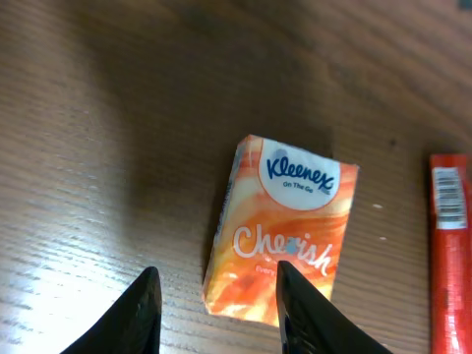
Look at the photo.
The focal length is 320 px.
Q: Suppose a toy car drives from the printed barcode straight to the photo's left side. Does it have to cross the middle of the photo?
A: Yes
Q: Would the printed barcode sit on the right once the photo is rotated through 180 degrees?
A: No
